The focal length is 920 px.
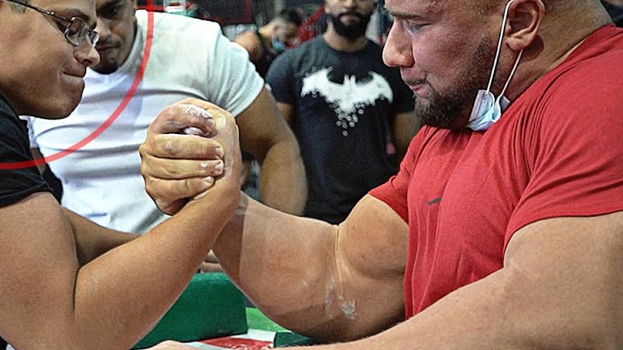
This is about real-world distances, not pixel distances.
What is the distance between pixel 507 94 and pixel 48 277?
738mm

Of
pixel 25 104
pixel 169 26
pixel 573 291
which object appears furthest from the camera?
pixel 169 26

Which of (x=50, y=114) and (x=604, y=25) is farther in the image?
(x=50, y=114)

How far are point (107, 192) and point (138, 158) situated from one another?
0.14m

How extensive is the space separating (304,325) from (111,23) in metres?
1.16

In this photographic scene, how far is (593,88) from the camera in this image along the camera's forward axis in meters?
1.08

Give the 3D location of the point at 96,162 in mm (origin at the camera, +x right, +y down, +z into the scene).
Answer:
(-619, -36, 2609)

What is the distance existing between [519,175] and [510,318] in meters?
0.32

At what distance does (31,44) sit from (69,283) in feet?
1.50

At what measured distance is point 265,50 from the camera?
6700mm

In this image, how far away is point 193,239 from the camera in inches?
59.8

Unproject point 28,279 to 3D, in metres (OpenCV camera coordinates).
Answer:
(-0.42, 0.15, 1.34)

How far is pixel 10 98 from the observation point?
1632 millimetres

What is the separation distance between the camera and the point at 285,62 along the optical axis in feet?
14.7

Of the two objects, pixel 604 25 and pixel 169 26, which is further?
pixel 169 26

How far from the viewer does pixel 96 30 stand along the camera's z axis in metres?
1.71

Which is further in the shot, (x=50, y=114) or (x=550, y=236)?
(x=50, y=114)

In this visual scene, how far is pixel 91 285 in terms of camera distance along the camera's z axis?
4.57 ft

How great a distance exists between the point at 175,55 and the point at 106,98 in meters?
0.24

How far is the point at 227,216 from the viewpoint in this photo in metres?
1.61

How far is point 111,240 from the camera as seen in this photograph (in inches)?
72.6

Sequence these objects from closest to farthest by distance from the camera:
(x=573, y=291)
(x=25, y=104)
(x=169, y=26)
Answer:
(x=573, y=291), (x=25, y=104), (x=169, y=26)

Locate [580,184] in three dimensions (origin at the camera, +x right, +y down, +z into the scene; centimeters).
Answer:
(29, 1, 99)
